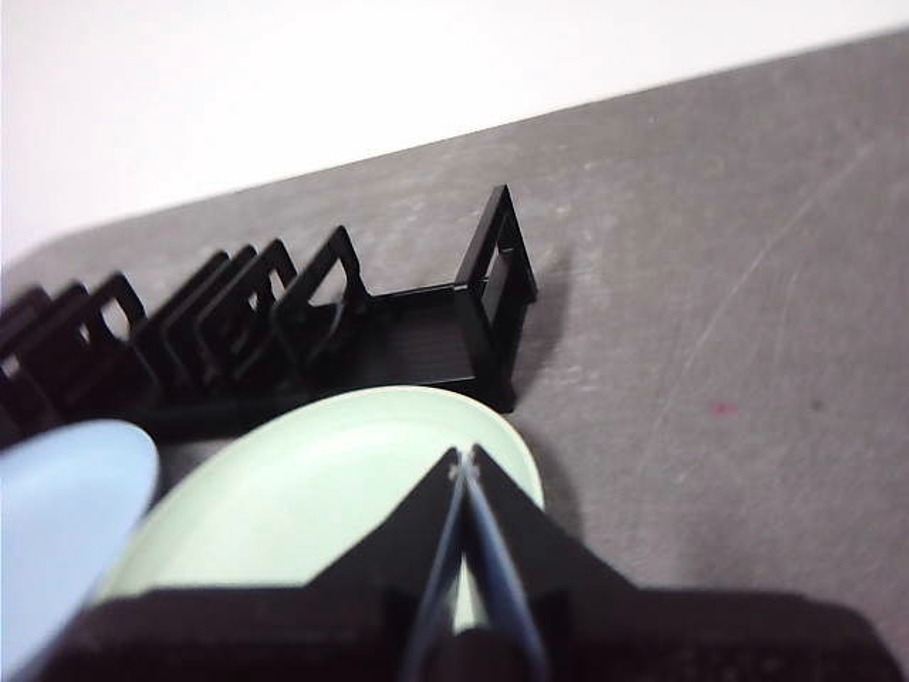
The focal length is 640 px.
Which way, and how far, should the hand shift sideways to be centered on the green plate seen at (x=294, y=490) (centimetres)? left by 9.0 cm
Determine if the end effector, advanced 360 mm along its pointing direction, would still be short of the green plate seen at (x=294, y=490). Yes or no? no
